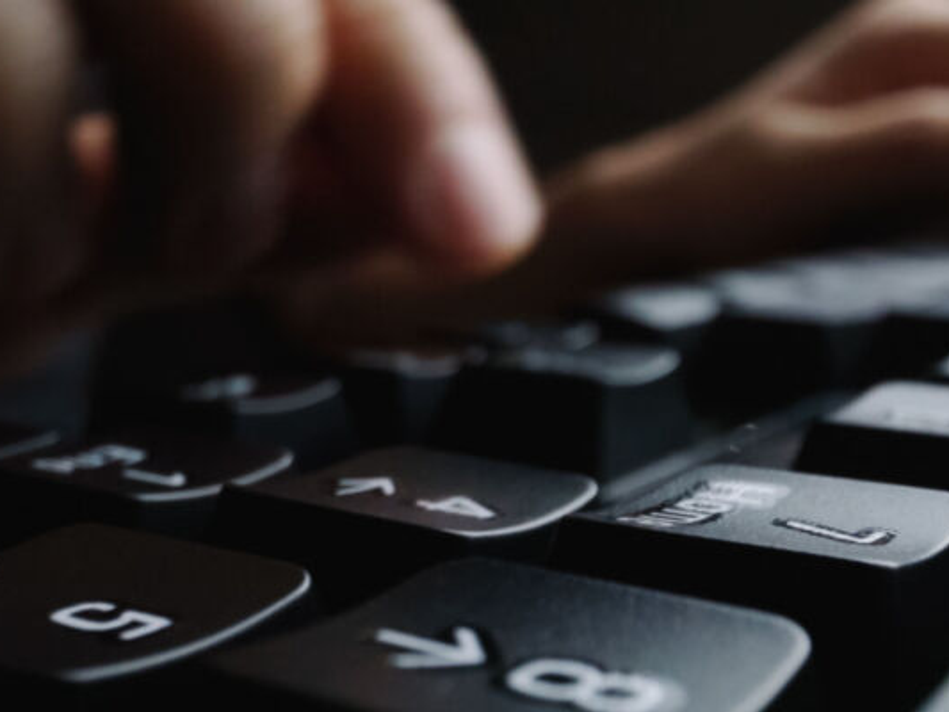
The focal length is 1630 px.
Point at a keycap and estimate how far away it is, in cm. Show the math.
Location: (535, 670)
Edge pixels: (214, 657), (789, 679)
Span in the image = √((789 - 214)² + (679 - 657)²) = 575 px
True span ≈ 1.6 cm
Distance = focal length × true span / span in the image = 1630 × 1.6 / 575 = 4.5 cm
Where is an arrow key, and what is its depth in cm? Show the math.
Location: (397, 515)
Edge pixels: (214, 527), (593, 493)
Span in the image = √((593 - 214)² + (527 - 493)²) = 381 px
True span ≈ 1.3 cm
Distance = focal length × true span / span in the image = 1630 × 1.3 / 381 = 5.6 cm
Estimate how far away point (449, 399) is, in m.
0.074
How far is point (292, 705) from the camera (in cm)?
4.3
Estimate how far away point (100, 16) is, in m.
0.082
